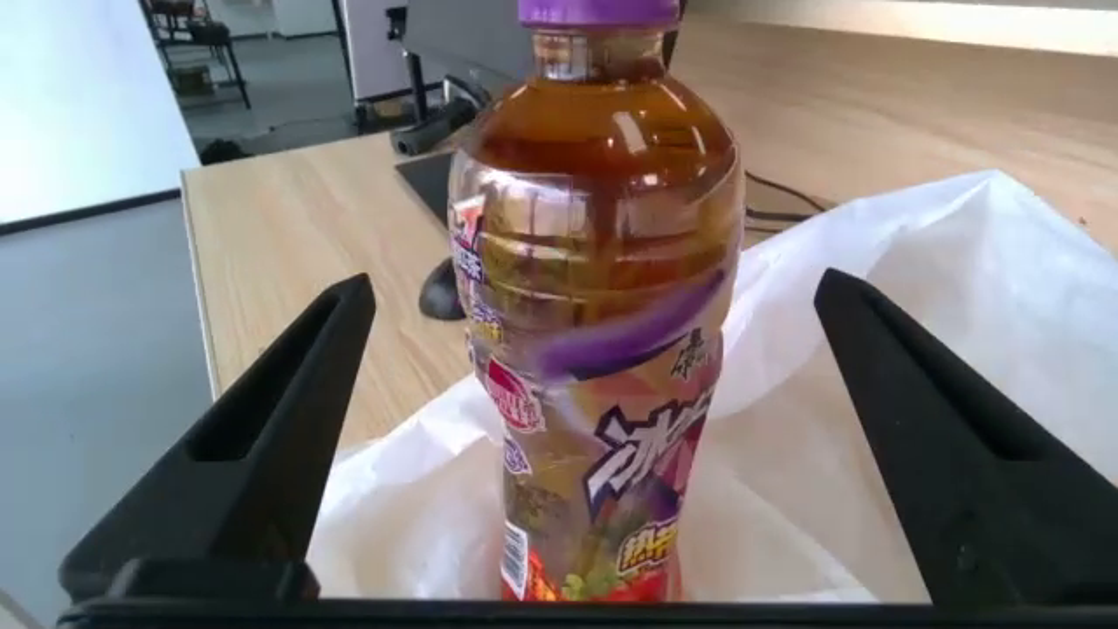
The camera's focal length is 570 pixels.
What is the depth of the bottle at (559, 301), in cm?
11.1
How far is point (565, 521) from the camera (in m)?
0.14
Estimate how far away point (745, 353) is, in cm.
24.1
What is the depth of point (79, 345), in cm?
191.6
